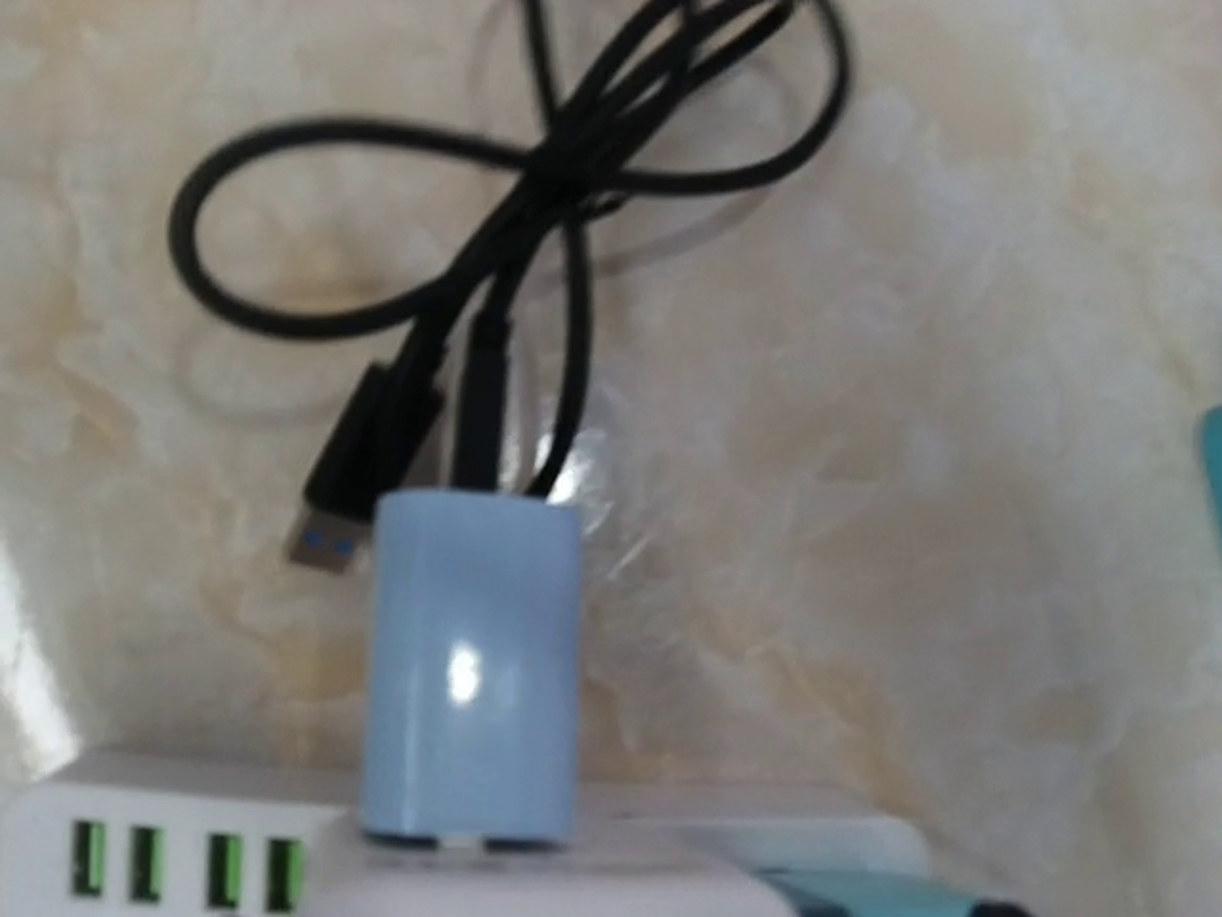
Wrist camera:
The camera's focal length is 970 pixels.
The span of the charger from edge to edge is 1 inch.
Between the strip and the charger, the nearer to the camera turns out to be the charger.
